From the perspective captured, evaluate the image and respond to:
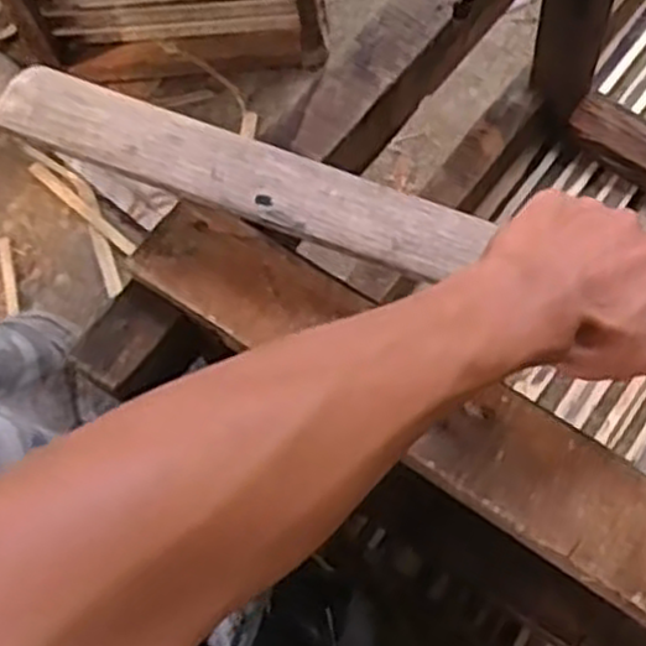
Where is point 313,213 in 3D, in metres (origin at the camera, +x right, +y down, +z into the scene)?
(-0.002, -0.056, 0.475)

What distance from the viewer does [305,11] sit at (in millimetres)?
952

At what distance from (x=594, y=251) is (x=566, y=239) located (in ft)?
0.049

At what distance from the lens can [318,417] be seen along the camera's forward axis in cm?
29.2

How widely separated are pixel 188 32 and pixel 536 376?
1.752ft

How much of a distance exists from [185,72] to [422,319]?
75.9 cm

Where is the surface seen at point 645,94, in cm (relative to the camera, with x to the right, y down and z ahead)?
(35.5, -25.2, 95.2)

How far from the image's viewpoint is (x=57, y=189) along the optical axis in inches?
39.08

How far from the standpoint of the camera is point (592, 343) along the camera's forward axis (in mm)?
405

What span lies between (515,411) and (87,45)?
0.752 metres

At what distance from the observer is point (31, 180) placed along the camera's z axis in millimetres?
1005

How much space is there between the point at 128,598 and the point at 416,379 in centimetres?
12.5

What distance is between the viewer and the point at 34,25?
39.02 inches

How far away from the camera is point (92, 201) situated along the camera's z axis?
98.3 centimetres

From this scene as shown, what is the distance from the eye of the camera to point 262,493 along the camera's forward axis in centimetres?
27.2

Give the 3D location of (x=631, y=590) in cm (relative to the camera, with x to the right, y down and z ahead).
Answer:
(15.5, 13.5, 43.1)

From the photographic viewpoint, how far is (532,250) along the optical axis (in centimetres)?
41.3
